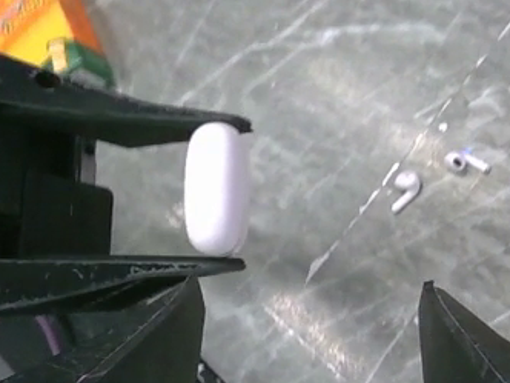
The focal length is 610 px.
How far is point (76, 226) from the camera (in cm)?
27.5
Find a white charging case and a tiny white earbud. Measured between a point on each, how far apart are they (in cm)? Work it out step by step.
White charging case: at (217, 162), depth ≈ 23.7 cm
Tiny white earbud: at (407, 182), depth ≈ 43.7 cm
Difference across the image ≈ 10.1 cm
Depth difference = 43.7 - 23.7 = 20.0 cm
Distance = √(difference across the image² + depth difference²) = √(10.1² + 20.0²) = 22.4 cm
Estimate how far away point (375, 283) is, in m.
0.445
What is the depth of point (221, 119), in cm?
25.0
